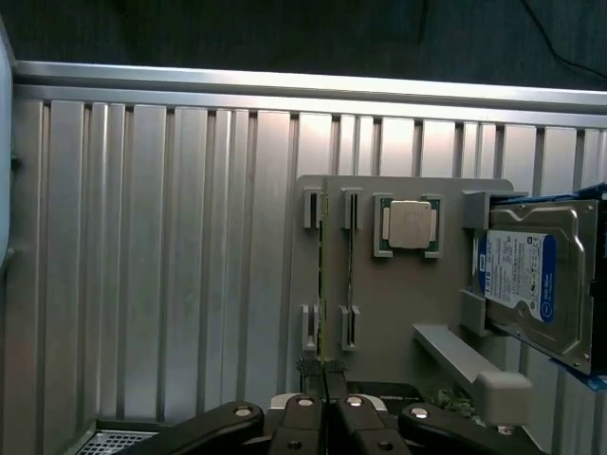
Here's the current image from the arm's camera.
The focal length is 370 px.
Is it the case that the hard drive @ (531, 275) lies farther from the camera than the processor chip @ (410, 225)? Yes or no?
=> No.
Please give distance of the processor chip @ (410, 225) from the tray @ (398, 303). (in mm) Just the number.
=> 77
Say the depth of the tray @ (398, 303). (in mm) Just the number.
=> 356
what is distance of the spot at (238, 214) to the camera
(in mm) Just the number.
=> 360
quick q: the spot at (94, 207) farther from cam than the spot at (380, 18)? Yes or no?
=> No.
